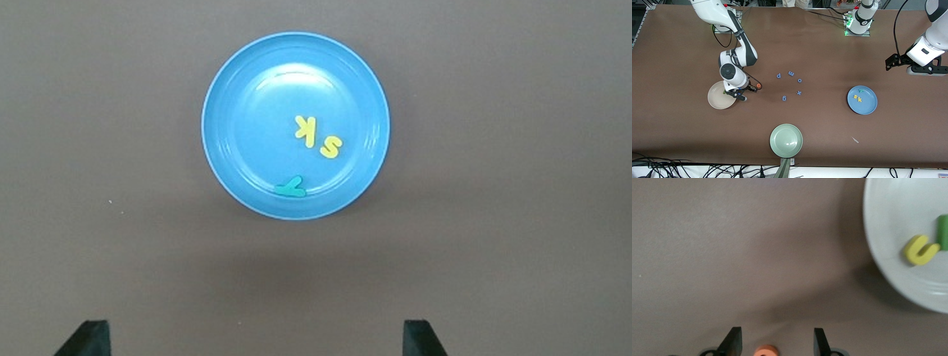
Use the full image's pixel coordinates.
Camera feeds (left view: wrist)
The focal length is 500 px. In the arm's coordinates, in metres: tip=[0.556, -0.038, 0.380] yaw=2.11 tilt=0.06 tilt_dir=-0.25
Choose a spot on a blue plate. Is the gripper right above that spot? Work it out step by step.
Blue plate: at (248, 86)
Spot straight below the gripper: (295, 154)
Error right in the picture: about -0.051 m
Error up in the picture: about 0.073 m
Picture right, in the arm's axes = (cos(yaw), sin(yaw)) = (cos(2.11), sin(2.11)) = (-0.513, 0.858)
Picture up, in the arm's axes = (-sin(yaw), cos(yaw)) = (-0.858, -0.513)
Move = error right * picture right + error up * picture up = -0.051 * (-0.513, 0.858) + 0.073 * (-0.858, -0.513) = (-0.036, -0.081) m
Goal = tip + move = (0.556, -0.038) + (-0.036, -0.081) = (0.520, -0.119) m
Distance to move = sqrt((-0.036)^2 + (-0.081)^2) = 0.089 m
Lined up (within 0.02 m)? 0.089 >= 0.02, so no
